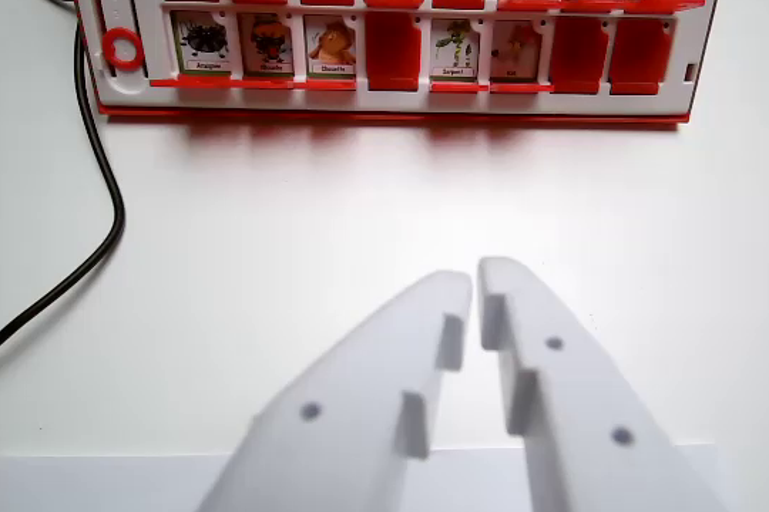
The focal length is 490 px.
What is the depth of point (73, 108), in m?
0.261
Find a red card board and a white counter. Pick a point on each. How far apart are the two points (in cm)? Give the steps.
Red card board: at (392, 111), depth ≈ 26.0 cm
White counter: at (318, 214), depth ≈ 24.5 cm
Offset in the image plane ≈ 6.5 cm
Depth offset = 26.0 - 24.5 = 1.5 cm
Straight-line distance = √(offset in the image plane² + depth offset²) = √(6.5² + 1.5²) = 6.7 cm
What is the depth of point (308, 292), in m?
0.228
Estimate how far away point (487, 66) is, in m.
0.255
